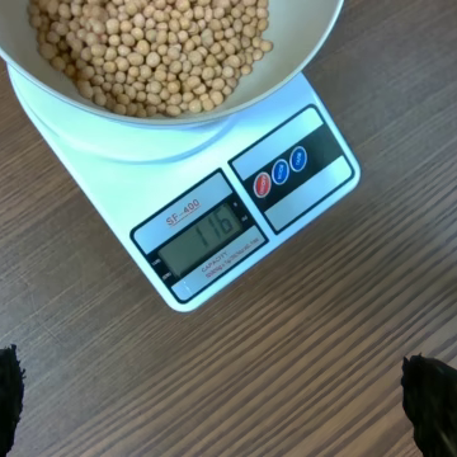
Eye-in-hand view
what is distance of the white scale at [201, 207] to the camera
A: 48.5 cm
B: 24.9 cm
Answer: B
What would the display at [217, 227] measure tip to tip?
A: 2.4 cm
B: 5.0 cm
Answer: B
What gripper opening do I need for the display at [217, 227]?
A: 3.4 cm
B: 2.0 cm
Answer: B
Could you figure out which of the display at [217, 227] and the bowl at [302, 18] is farther away?
A: the display
B: the bowl
Answer: A
